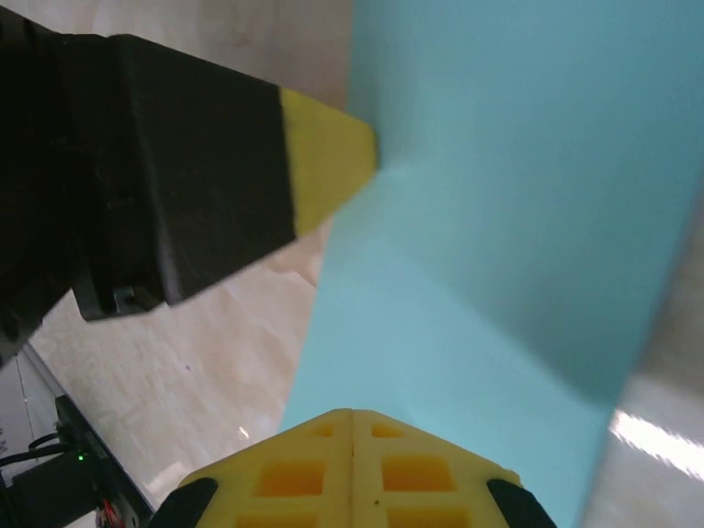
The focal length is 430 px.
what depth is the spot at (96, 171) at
around 8.3 cm
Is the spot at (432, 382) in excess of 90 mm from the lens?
yes
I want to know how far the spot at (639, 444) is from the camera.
around 9.9 cm
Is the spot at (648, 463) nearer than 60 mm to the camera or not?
no
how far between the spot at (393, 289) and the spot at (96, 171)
around 8.5 cm
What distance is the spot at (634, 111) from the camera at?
around 8.7 cm
